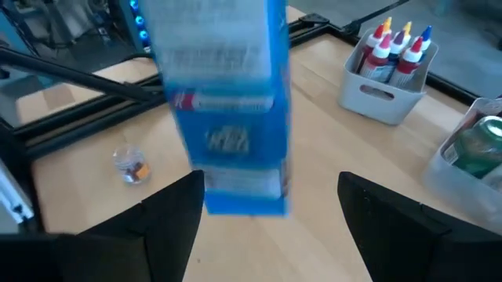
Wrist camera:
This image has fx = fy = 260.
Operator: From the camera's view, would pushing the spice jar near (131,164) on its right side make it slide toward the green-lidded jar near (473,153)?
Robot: no
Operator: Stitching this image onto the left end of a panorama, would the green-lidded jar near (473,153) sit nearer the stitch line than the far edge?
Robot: yes
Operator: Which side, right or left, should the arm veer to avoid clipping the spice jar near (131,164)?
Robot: right
